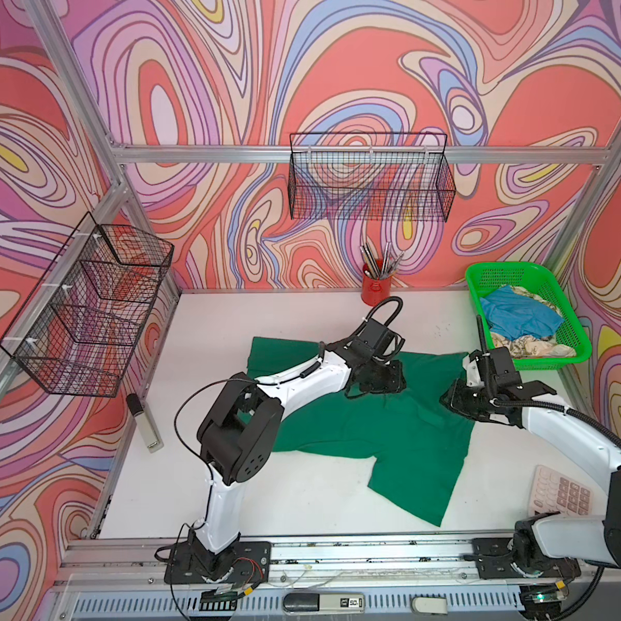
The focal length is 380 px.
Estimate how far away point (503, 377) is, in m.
0.70
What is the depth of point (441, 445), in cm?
89.4
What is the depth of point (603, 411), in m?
0.98
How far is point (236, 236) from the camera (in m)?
1.13
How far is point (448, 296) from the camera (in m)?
1.27
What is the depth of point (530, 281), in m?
1.18
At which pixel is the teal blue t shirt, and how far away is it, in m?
(509, 313), 1.110 m
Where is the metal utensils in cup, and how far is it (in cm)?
(378, 268), 117.6 cm
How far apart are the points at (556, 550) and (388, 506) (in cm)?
32.2
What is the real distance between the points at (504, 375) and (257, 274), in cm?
82.7
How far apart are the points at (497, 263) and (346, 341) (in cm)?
69.8
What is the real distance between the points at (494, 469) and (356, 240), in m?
0.72
